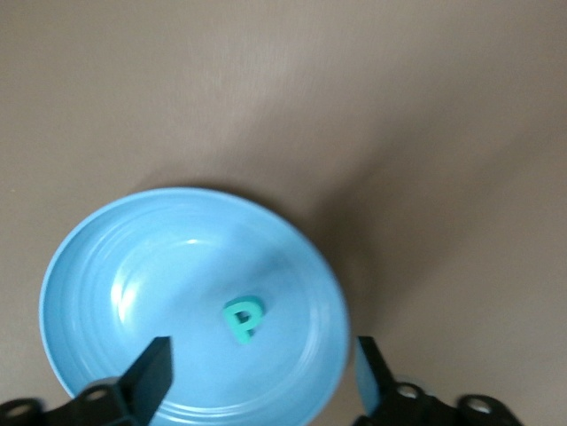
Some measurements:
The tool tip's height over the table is 7.2 cm.
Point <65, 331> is 1.6 cm above the table.
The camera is 21.4 cm above the table.
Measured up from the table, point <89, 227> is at 2.0 cm.
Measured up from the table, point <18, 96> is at 0.0 cm.
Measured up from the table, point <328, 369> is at 1.8 cm.
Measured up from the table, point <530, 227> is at 0.0 cm.
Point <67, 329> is 1.5 cm above the table.
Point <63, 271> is 1.9 cm above the table.
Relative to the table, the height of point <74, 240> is 2.2 cm.
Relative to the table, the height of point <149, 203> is 1.7 cm.
